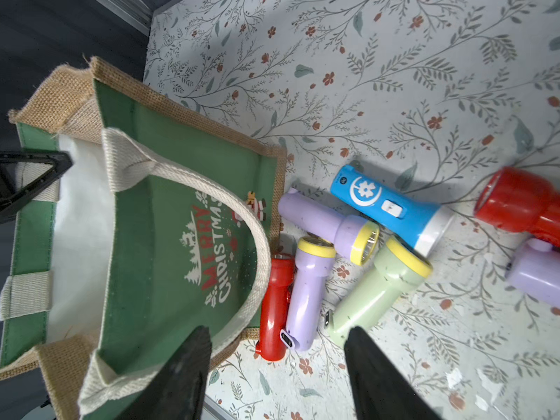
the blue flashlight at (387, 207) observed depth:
22.6 cm
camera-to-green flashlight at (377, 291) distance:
22.6 cm
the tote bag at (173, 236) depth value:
18.4 cm
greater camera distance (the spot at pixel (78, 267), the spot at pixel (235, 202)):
the spot at pixel (78, 267)
